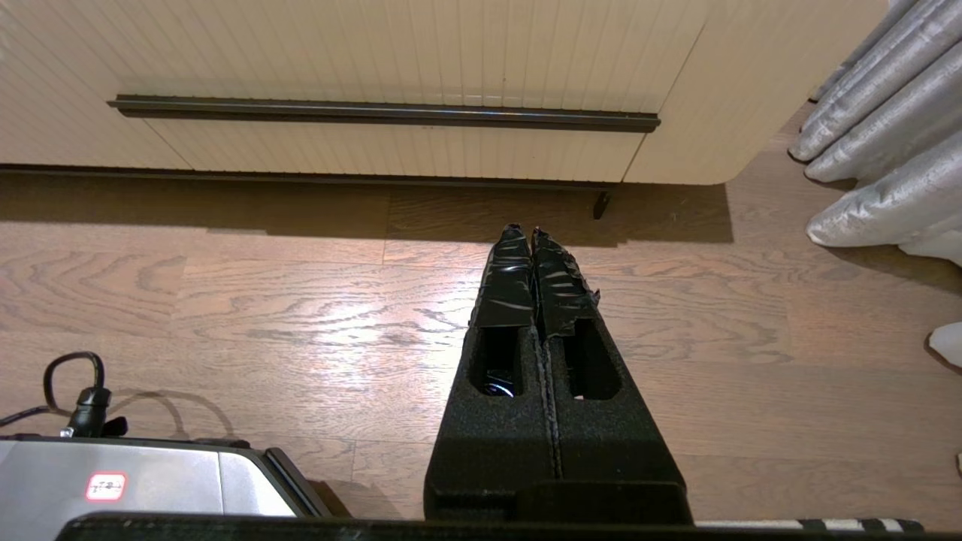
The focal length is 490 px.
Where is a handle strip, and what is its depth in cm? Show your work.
Position in the image: (384, 113)
Opposite edges: (109, 105), (659, 121)
Size in pixels = √((659 − 109)² + (121 − 105)²) = 550 px
Real size ≈ 60.0 cm
Depth = focal length × real size ÷ size in pixels = 490 × 60.0 ÷ 550 = 53.5 cm
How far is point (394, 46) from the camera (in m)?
0.454
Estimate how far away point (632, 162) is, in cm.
62.3
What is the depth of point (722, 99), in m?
0.503
